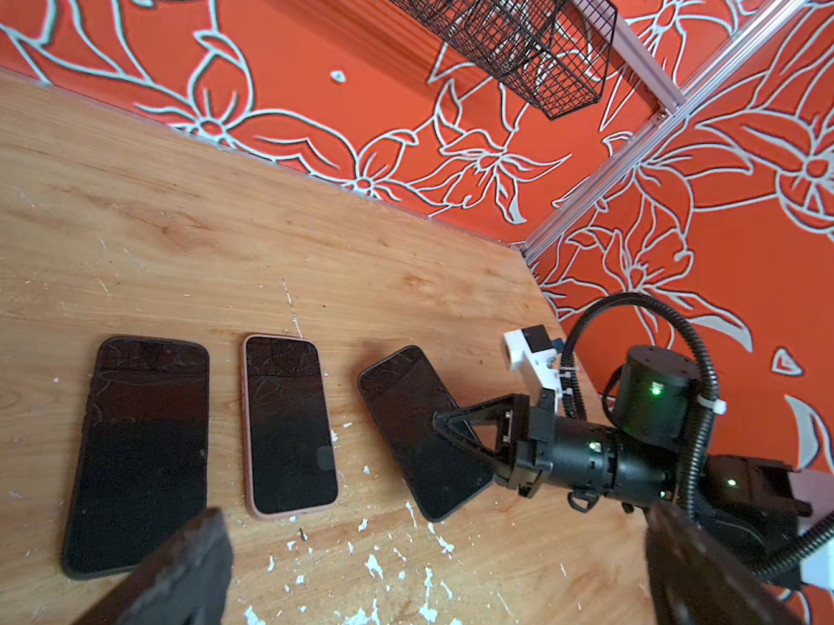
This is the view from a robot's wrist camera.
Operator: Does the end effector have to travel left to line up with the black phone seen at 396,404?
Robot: yes
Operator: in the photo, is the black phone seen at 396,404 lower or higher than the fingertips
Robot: The black phone seen at 396,404 is higher in the photo.
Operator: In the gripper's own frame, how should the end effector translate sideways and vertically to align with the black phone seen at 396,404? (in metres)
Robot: The gripper should go 0.031 m left and 0.197 m down.
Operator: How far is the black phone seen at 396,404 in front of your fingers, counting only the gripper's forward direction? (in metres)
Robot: The black phone seen at 396,404: 0.265 m.
